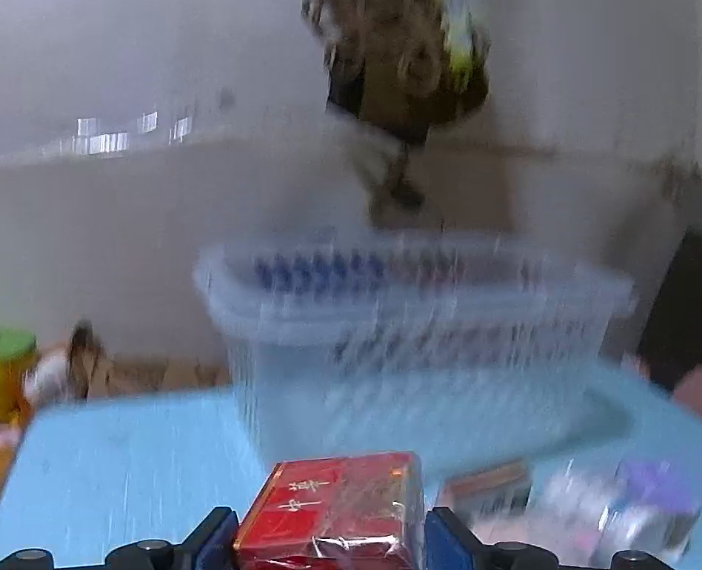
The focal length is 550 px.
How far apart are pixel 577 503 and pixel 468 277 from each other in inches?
10.80

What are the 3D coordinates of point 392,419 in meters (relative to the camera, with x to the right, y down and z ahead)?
(0.025, 0.077, 0.313)

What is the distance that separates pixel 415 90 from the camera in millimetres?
849

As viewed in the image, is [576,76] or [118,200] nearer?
[118,200]

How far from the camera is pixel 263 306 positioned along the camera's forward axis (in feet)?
0.872

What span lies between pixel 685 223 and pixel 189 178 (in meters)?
1.238

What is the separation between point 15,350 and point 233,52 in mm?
699

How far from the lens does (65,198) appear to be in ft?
3.180

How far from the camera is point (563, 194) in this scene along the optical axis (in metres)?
1.222

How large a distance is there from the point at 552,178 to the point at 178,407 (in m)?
1.053

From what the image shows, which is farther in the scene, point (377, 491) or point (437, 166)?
point (437, 166)

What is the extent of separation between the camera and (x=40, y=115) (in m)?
0.921

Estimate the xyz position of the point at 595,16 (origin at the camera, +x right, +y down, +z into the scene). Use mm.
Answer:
(585, -681, 1139)

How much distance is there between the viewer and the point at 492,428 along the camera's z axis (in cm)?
34.8

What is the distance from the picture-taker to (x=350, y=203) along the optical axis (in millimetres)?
1116

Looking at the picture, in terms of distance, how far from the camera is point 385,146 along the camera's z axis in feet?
3.631

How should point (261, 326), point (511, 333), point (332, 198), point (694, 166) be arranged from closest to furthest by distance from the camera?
point (261, 326)
point (511, 333)
point (332, 198)
point (694, 166)

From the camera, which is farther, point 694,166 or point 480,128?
point 694,166

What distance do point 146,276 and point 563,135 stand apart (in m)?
0.961

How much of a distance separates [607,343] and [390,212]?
70.4 cm

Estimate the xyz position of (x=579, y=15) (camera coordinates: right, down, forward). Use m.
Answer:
(0.537, -0.670, 1.130)

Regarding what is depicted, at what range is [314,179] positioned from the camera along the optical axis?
42.89 inches

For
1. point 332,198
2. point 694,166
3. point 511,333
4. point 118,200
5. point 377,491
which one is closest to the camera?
point 377,491
